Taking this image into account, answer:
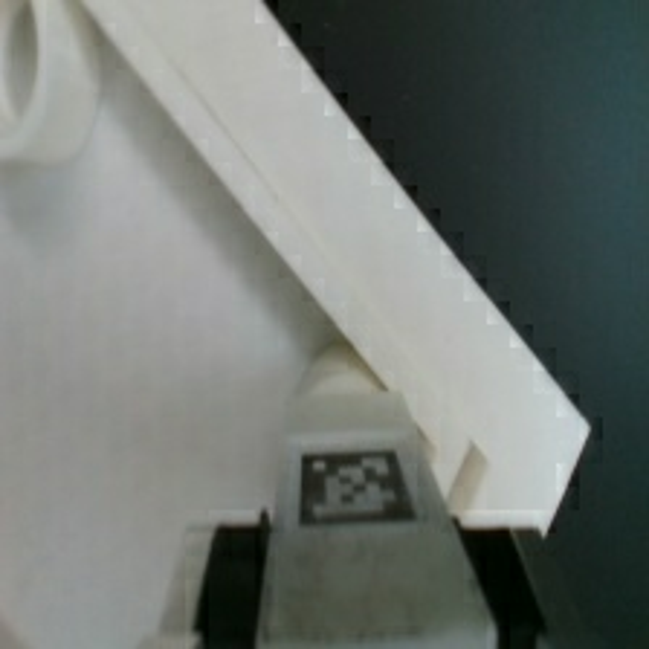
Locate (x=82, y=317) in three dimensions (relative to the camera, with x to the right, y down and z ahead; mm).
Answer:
(-79, 0, 148)

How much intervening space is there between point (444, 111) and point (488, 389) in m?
0.052

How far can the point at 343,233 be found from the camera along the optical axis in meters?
0.117

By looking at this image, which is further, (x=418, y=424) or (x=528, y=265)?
(x=528, y=265)

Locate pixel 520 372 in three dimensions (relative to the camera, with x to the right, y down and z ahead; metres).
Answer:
(0.050, 0.008, 0.119)

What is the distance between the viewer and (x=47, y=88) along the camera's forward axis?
4.72 inches

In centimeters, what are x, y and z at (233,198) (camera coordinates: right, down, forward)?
(-3.0, -2.1, 14.3)

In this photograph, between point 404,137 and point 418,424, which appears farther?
point 404,137

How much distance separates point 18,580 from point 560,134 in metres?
0.197

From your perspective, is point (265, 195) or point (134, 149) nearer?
point (265, 195)

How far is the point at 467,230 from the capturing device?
14.5 centimetres

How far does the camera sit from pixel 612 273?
0.145 m

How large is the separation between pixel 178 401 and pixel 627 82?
151 mm

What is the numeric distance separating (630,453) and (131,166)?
168 millimetres

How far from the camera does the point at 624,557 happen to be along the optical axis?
0.153 m

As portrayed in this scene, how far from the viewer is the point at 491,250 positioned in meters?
0.145

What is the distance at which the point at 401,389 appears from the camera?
4.74 inches

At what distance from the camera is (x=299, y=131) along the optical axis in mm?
115

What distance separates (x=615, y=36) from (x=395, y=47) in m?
0.067

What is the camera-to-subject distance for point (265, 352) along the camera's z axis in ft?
0.482
